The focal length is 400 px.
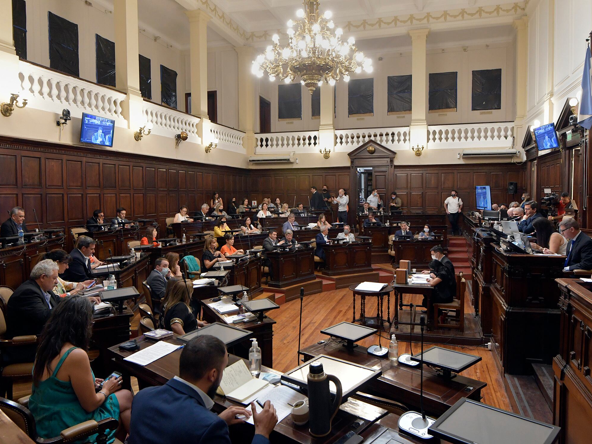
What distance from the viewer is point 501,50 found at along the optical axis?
15433mm

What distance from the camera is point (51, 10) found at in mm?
10530

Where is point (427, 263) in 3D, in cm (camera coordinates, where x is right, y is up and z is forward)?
(336, -106, 1038)

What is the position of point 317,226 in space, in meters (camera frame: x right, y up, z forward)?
(0.60, -0.13, 11.21)

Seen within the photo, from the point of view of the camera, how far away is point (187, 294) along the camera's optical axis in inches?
150

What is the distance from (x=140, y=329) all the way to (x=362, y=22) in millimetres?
13874

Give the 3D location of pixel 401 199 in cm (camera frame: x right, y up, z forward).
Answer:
(388, 84, 1495)

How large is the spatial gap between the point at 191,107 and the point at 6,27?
7.21 metres

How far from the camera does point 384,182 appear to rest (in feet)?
49.0

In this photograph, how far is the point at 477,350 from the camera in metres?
5.43

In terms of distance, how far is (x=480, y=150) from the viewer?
13907 mm

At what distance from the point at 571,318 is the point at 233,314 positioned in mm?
2900

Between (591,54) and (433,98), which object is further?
(433,98)

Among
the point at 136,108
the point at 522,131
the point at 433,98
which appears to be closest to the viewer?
the point at 136,108

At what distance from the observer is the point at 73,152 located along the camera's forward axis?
8.81 m

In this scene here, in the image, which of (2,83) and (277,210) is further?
(277,210)

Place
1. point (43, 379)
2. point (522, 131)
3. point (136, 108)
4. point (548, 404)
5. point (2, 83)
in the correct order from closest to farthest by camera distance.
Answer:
point (43, 379)
point (548, 404)
point (2, 83)
point (136, 108)
point (522, 131)

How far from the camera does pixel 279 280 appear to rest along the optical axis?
8451 millimetres

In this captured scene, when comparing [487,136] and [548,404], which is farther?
[487,136]

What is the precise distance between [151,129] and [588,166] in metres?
9.83

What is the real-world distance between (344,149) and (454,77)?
5.39m

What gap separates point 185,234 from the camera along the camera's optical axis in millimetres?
9414

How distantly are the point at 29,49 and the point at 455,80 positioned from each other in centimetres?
1422
